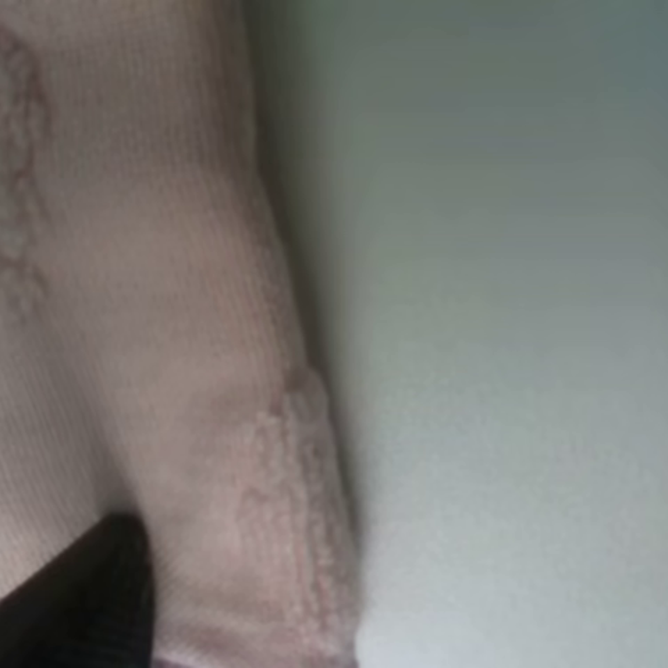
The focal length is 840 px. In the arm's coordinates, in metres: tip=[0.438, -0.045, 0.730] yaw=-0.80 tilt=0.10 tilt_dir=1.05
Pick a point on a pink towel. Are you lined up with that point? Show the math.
Pink towel: at (120, 365)
Spot straight below the gripper: (409, 544)
Error right in the image: about -0.037 m
Error up in the image: about 0.031 m
Image right, in the arm's axes = (cos(yaw), sin(yaw)) = (cos(-0.80), sin(-0.80)) = (0.697, -0.717)
Image up, in the arm's axes = (-sin(yaw), cos(yaw)) = (0.717, 0.697)
Move = error right * image right + error up * image up = -0.037 * (0.697, -0.717) + 0.031 * (0.717, 0.697) = (-0.004, 0.048) m
Target = tip + move = (0.438, -0.045) + (-0.004, 0.048) = (0.434, 0.003) m
Length of the move = sqrt((-0.004)^2 + 0.048^2) = 0.048 m
Lined up (within 0.02 m)? 0.048 >= 0.02, so no
